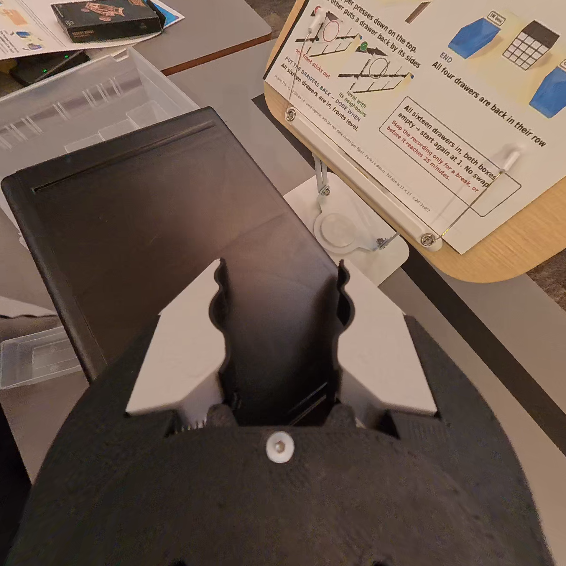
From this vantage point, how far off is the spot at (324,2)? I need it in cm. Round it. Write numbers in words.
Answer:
twenty-three centimetres
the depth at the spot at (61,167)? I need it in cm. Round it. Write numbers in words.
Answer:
seventeen centimetres
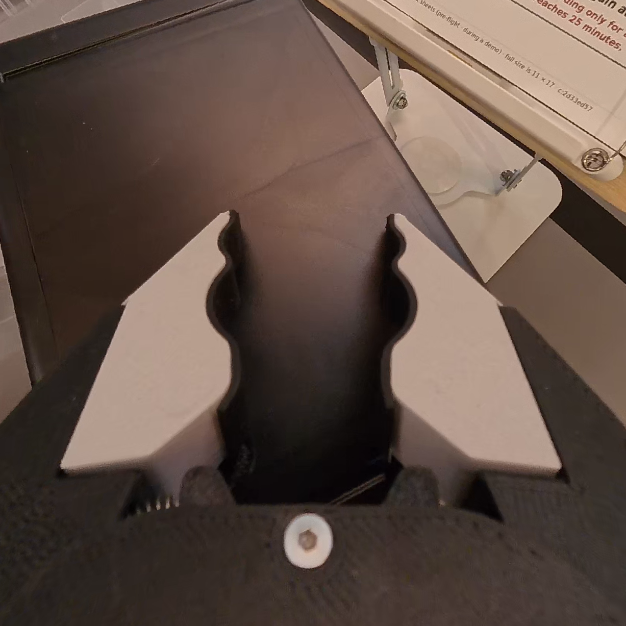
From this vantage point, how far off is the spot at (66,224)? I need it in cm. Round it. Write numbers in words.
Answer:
sixteen centimetres
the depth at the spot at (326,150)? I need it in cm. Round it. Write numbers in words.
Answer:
sixteen centimetres
